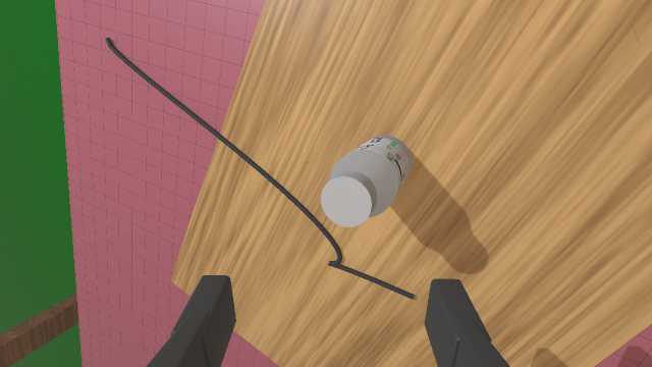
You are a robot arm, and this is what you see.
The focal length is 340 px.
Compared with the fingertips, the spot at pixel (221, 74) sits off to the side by 10.5 centimetres to the left.
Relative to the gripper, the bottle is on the right.
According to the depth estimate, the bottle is 18.7 centimetres from the camera.
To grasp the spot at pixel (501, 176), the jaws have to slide right.
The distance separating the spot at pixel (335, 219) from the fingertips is 8.9 centimetres.
